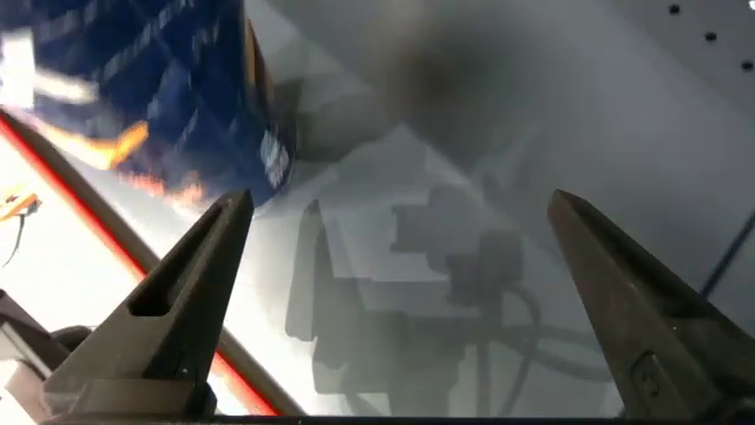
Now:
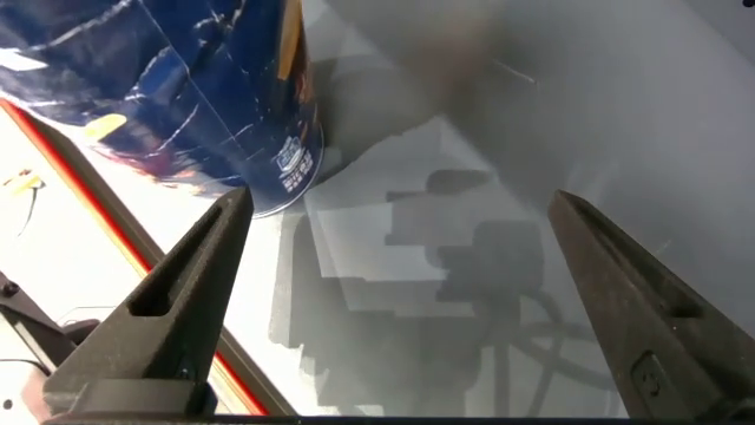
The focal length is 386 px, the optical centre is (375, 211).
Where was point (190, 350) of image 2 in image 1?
on the gripper
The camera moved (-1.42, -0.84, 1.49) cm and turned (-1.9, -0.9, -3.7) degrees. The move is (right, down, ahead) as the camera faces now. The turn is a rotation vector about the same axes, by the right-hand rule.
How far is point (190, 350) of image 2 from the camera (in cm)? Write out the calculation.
Match in image 1: it moves with the camera, so can't triangulate
Depth by eye ≈ 7.7 cm
